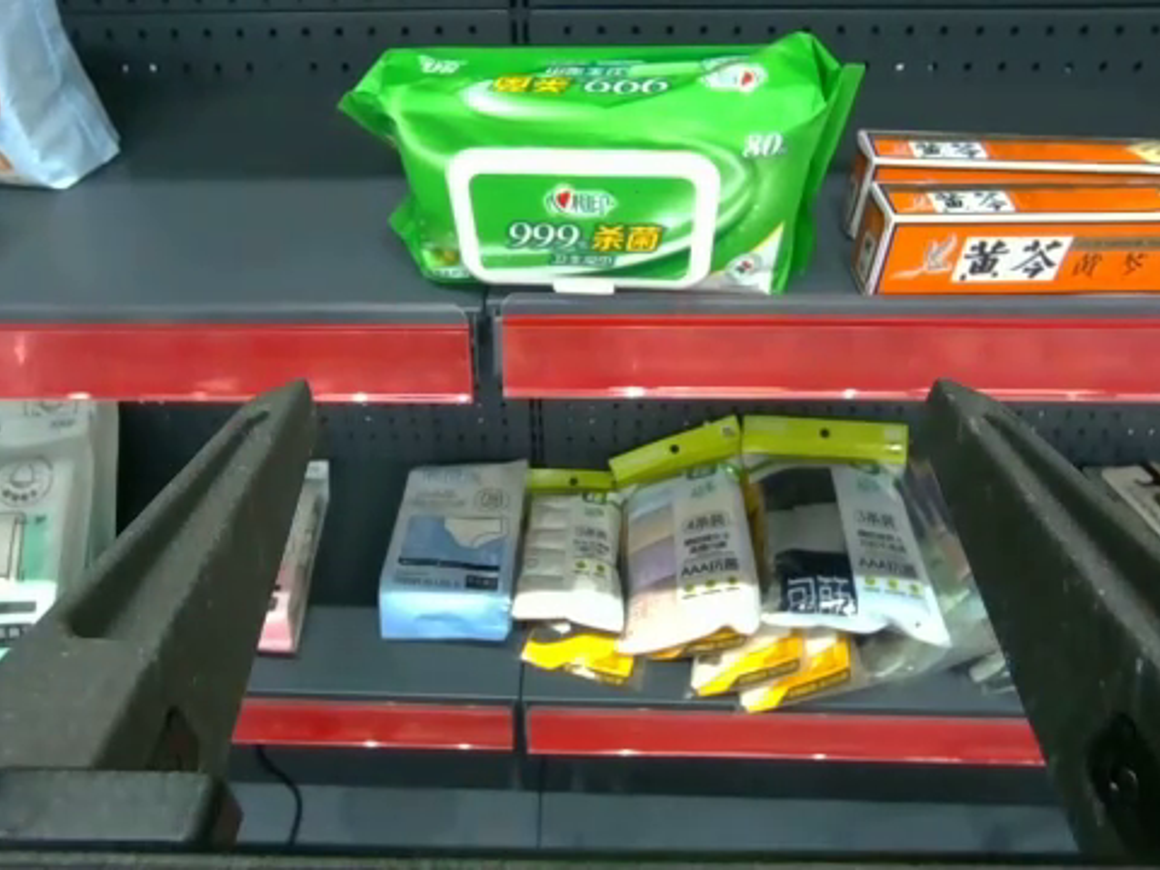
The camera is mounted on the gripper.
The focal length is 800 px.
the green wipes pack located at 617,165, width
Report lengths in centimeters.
10.4 cm.
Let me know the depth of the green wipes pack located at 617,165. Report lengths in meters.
0.322 m.
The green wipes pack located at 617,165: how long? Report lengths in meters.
0.176 m.
